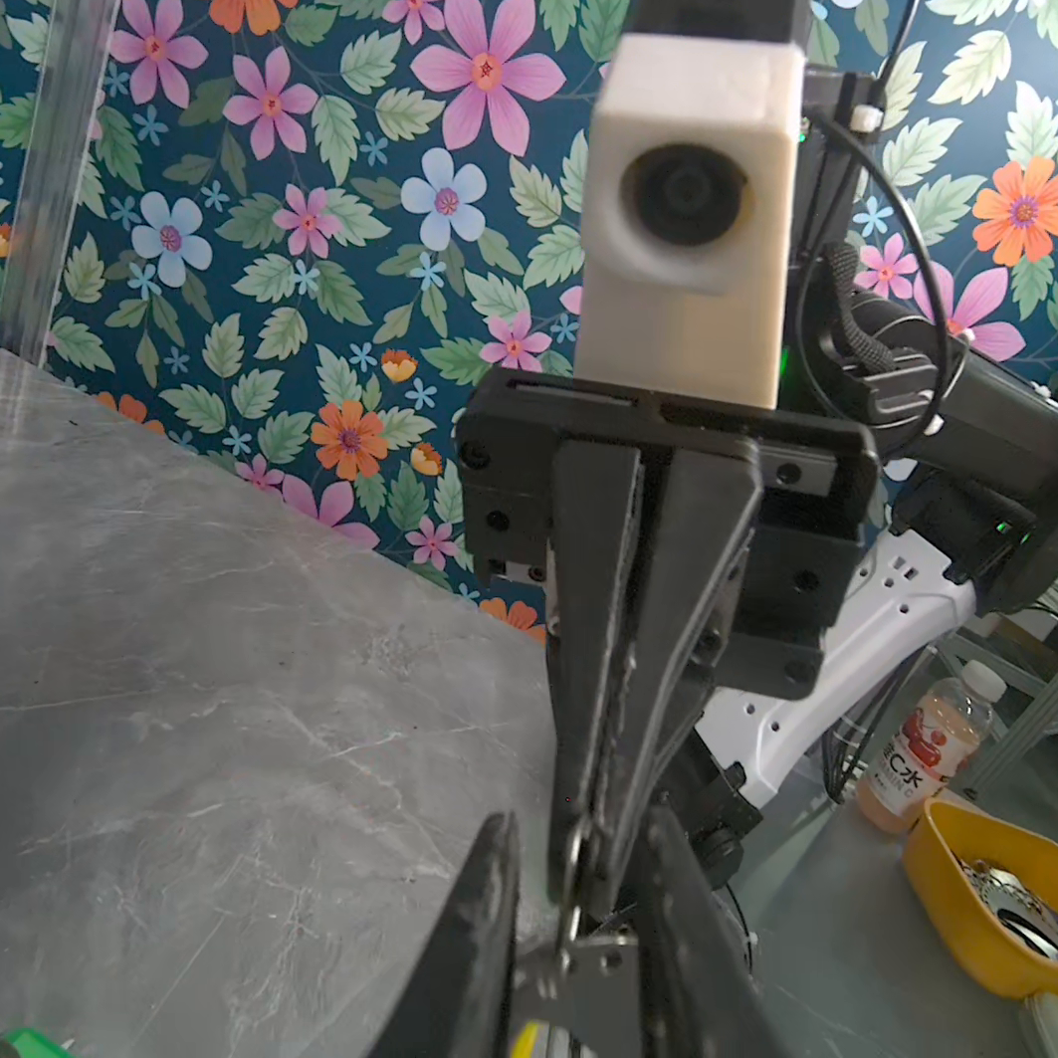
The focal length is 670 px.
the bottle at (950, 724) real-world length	200 mm
